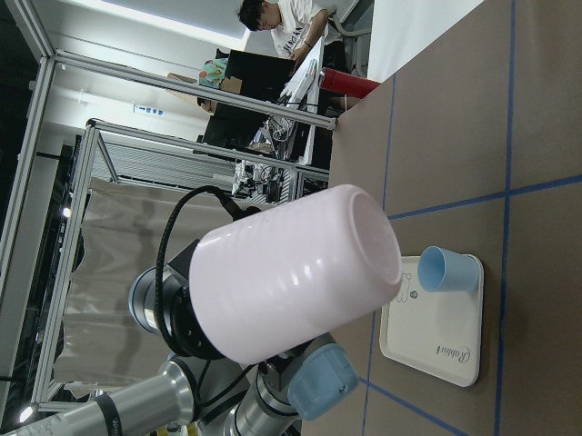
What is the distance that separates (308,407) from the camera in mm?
420

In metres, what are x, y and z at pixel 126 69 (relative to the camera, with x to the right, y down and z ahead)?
(-0.495, -0.442, 1.260)

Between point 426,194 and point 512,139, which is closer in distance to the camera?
point 512,139

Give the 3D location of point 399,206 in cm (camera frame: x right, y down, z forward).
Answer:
(25.6, -2.4, 100.1)

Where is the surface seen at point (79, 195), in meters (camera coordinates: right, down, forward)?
(-0.889, -0.088, 1.759)

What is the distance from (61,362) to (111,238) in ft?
1.741

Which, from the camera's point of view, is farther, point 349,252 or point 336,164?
point 336,164

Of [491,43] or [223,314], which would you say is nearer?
[223,314]

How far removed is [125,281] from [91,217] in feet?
0.992

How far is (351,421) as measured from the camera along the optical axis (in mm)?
1050

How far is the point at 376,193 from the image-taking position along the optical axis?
1123 millimetres

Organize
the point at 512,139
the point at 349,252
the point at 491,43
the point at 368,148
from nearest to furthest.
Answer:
the point at 349,252 → the point at 512,139 → the point at 491,43 → the point at 368,148

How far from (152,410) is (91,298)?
4.228ft

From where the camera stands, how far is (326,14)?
2634 millimetres

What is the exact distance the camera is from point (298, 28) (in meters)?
2.790

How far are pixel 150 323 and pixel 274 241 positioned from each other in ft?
0.849

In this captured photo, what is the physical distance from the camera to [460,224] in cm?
78.3

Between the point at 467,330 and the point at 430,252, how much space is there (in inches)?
5.68

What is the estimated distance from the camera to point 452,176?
82.9 centimetres

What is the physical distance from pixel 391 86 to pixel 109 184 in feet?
4.135

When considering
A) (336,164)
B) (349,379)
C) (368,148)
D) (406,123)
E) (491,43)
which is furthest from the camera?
(336,164)

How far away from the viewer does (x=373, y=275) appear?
0.747 ft

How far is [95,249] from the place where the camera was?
1760mm
